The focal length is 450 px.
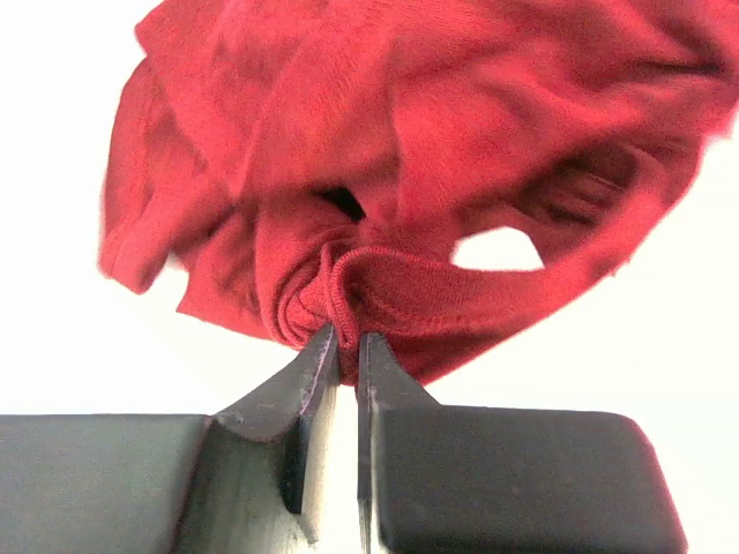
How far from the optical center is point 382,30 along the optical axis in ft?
0.474

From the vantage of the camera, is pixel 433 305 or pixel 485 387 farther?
pixel 485 387

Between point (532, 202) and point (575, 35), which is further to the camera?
point (532, 202)

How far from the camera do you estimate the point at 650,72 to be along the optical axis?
16.8 centimetres

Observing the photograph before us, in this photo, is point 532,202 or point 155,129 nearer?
point 532,202

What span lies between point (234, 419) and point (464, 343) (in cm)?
11.1

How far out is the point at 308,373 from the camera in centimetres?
10.1

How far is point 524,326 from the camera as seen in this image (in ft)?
0.561

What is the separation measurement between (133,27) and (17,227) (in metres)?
0.113

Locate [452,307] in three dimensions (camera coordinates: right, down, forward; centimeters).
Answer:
(3.0, 0.8, 15.9)

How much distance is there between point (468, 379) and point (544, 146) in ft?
0.346

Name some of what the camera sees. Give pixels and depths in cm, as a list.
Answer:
- t-shirt (404, 140): 15.4 cm

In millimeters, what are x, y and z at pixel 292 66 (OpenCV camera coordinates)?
(-24, -73, 151)

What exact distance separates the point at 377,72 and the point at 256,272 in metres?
0.081

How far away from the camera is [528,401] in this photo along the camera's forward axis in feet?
0.677

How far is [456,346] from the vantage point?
16.6 centimetres

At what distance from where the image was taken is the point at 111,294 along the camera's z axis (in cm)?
21.1

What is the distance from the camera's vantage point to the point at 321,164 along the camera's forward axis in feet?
0.519
